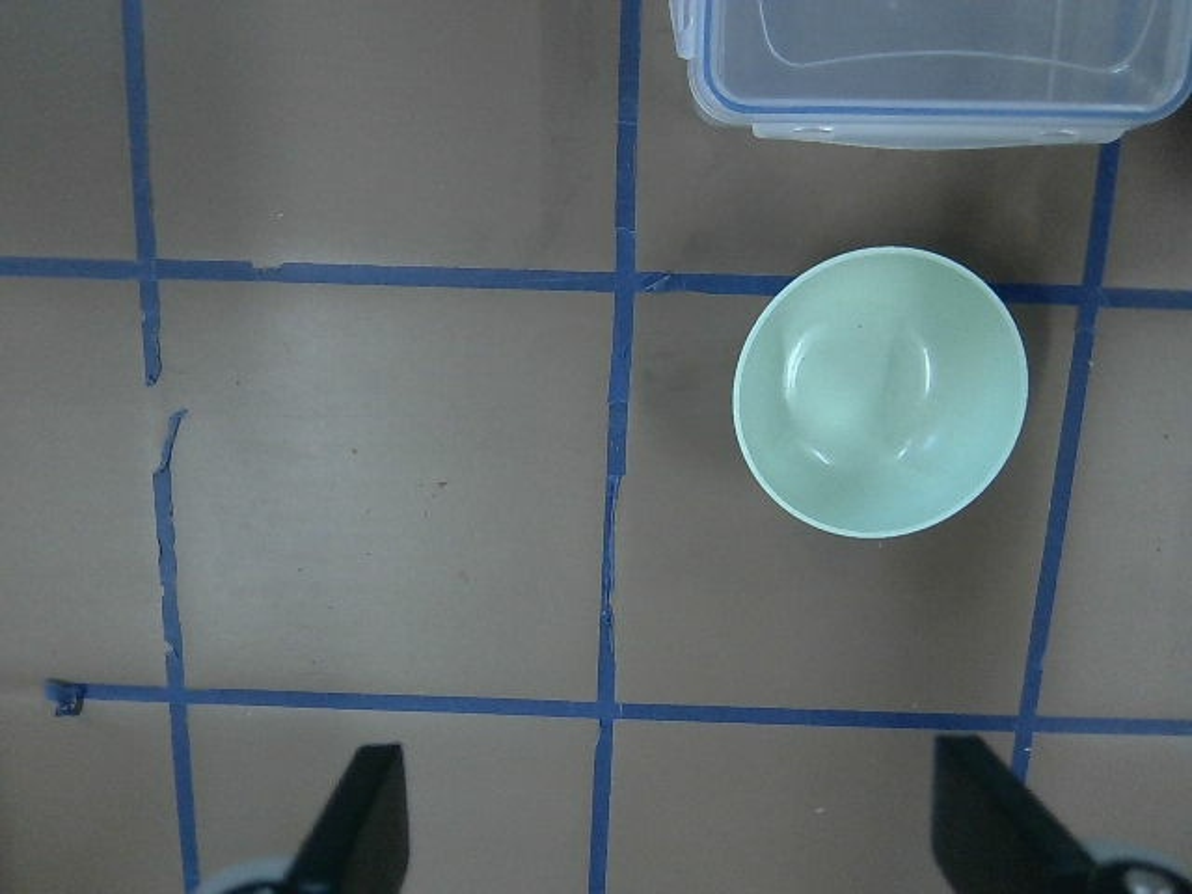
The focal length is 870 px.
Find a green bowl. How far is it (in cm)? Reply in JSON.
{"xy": [880, 386], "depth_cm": 44.5}
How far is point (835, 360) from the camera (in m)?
0.443
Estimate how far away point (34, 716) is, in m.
0.494
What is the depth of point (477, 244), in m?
0.439
